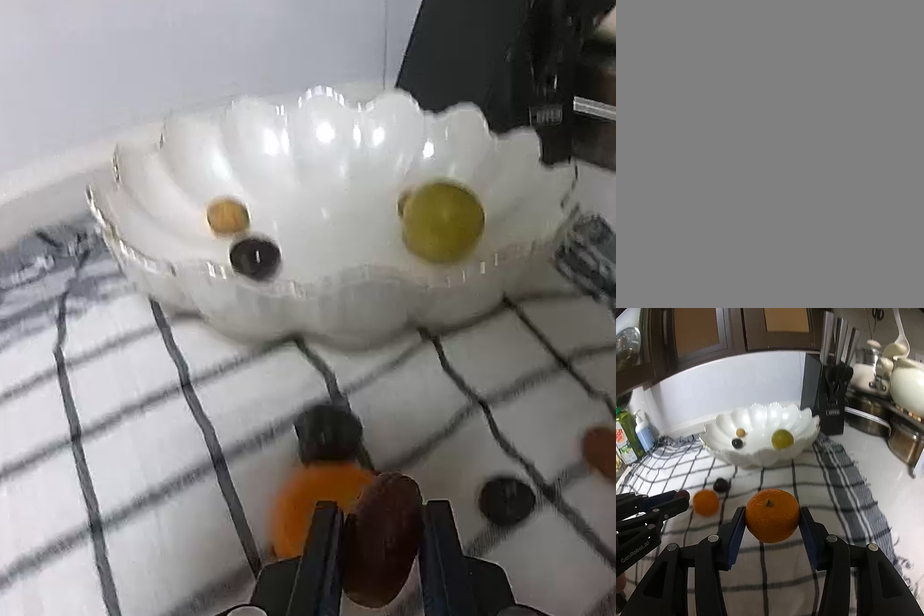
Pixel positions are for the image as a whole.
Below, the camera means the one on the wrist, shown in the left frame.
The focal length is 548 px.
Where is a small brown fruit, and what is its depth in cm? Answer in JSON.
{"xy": [381, 549], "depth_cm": 11.4}
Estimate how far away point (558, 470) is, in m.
0.226
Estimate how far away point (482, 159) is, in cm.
36.6
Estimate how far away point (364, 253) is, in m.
0.333
